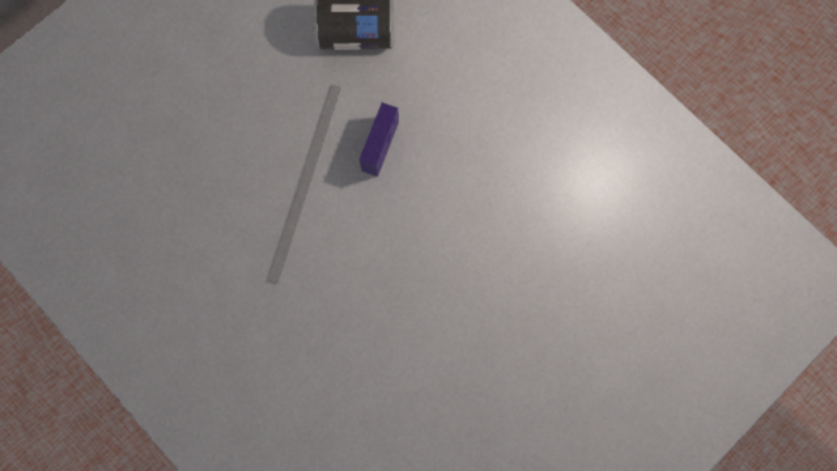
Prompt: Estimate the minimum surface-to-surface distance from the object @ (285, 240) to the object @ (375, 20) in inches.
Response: 2

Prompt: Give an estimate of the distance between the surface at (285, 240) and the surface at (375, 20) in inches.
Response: 13

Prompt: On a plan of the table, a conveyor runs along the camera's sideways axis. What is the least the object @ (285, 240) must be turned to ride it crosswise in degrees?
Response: 15

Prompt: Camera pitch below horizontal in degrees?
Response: 78

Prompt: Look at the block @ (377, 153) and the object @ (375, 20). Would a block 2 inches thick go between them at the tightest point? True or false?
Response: True.

